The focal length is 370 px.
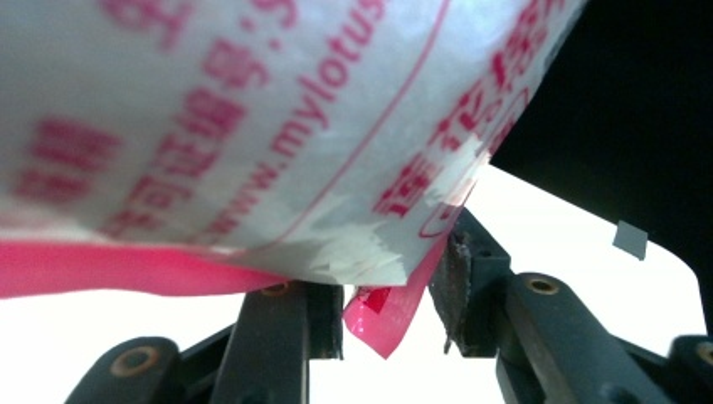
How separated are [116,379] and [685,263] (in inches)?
12.99

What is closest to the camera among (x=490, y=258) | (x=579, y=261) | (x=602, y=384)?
(x=602, y=384)

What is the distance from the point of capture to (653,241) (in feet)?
0.893

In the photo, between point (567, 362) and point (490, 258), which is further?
point (490, 258)

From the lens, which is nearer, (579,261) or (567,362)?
(567,362)

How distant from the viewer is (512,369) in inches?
2.73

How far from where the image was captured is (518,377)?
6.7cm

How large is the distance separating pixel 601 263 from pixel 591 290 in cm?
3.3

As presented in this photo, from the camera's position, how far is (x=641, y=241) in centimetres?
25.9

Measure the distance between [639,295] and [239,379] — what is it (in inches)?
9.74

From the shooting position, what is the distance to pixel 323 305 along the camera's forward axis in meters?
0.072

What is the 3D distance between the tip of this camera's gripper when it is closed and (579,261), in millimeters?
176

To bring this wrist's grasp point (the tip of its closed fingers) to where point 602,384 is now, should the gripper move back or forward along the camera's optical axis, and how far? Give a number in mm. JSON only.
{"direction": "back", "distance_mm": 65}

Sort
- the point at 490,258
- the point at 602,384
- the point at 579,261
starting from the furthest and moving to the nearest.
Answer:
the point at 579,261, the point at 490,258, the point at 602,384

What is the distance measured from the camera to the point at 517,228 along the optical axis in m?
0.242

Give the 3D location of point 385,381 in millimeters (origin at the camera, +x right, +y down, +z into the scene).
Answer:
(11, 68, 139)

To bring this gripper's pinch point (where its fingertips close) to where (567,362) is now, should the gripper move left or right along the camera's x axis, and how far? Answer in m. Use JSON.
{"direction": "right", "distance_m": 0.021}

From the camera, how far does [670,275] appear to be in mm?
236

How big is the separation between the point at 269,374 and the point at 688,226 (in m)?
0.323

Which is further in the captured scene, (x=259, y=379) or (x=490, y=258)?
(x=490, y=258)

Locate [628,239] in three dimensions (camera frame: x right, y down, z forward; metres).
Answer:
(0.193, 0.027, 0.257)

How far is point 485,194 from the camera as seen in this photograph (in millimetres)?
268

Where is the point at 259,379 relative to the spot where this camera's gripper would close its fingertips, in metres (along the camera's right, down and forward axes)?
(-0.023, 0.018, -0.062)

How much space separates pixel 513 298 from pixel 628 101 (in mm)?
269

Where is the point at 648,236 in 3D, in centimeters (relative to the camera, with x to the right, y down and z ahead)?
(21.9, 2.6, 27.1)

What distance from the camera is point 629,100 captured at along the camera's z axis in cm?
25.9

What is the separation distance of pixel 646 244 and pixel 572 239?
61mm
